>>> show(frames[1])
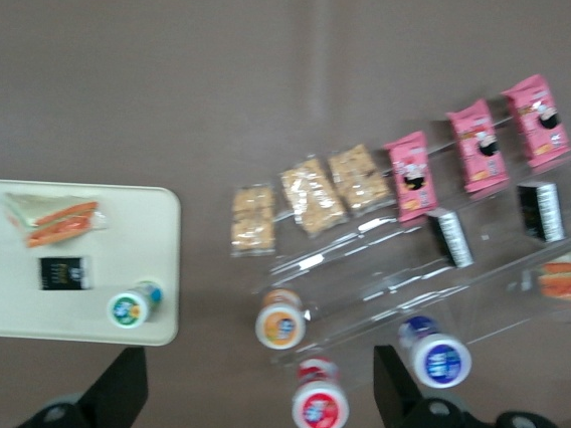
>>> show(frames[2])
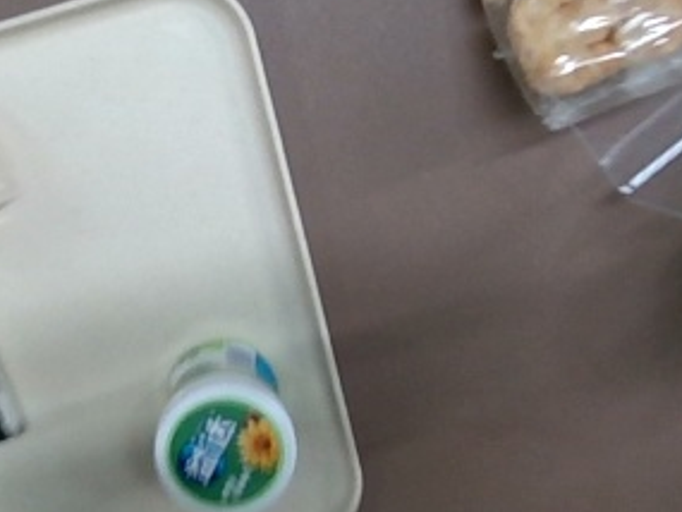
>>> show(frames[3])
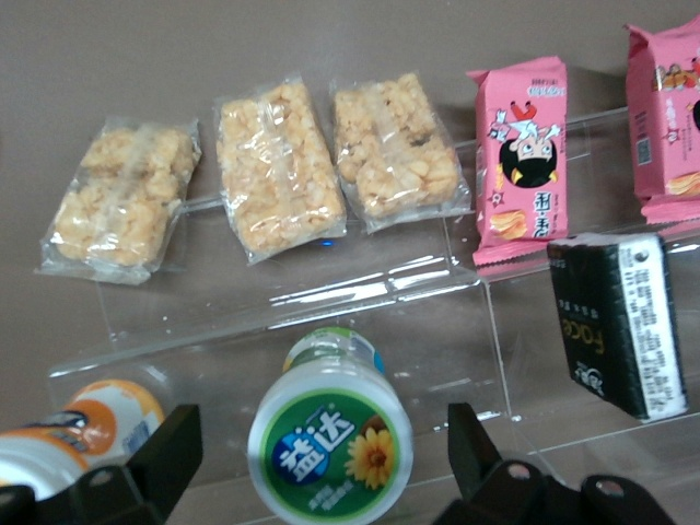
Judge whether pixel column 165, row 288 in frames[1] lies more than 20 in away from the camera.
Yes
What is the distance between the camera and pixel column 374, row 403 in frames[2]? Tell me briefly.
It's 17.2 in away.
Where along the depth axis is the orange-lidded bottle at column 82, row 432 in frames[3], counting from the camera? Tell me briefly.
It's 6.4 in away.
